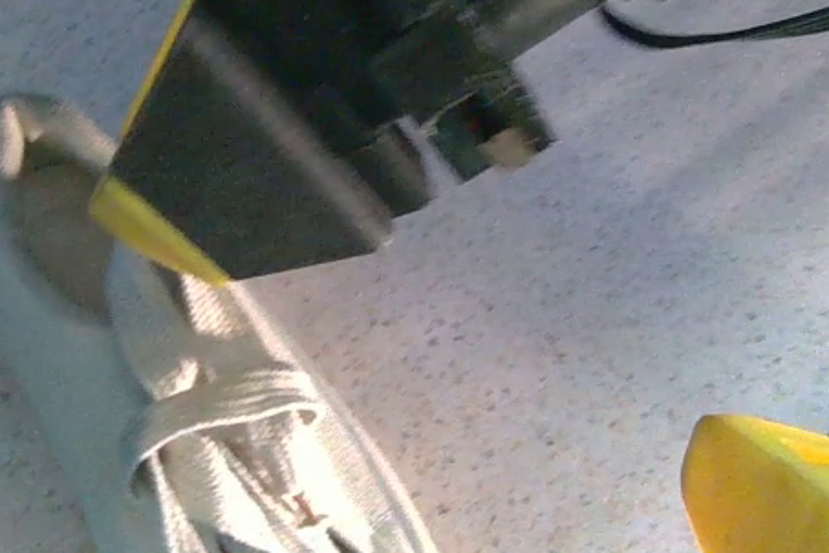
After a top-bottom mirror of this image, would the shoe sit in the left or right half?
1. left
2. right
=> 1.
If an object sitting exactly at the photo's centre swapped places with the shoe, which way would that object move, right or left?
1. left
2. right
=> 1.
